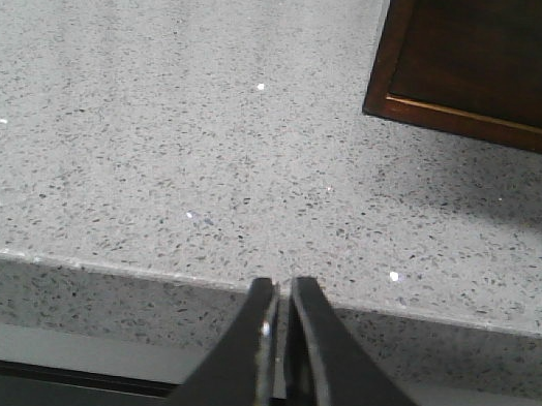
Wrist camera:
Question: Please report the distance between the lens and the spot at x=137, y=217. In m, please. No need to be exact.
Answer: ~0.21 metres

Question: Give the depth of the spot at x=33, y=149 relative to the camera. In m, please. No need to be exact.
Answer: ~0.24 metres

Question: Is the spot at x=532, y=215 less than 0.1 metres from the camera?
Answer: No

